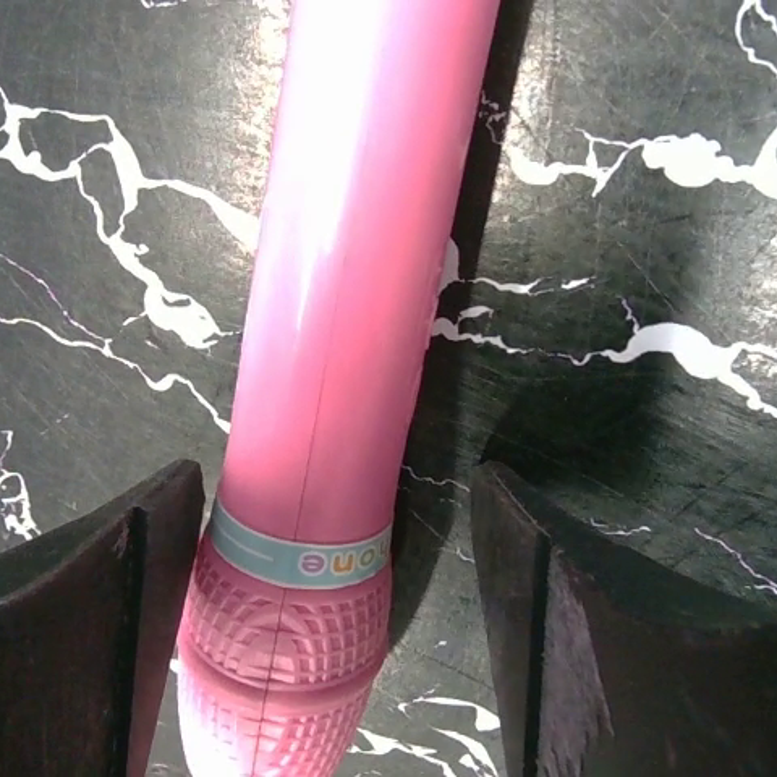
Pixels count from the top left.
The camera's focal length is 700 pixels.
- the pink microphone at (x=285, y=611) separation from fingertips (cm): 3.0
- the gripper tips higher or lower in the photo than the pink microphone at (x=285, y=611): higher
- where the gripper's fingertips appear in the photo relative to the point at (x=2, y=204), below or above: below
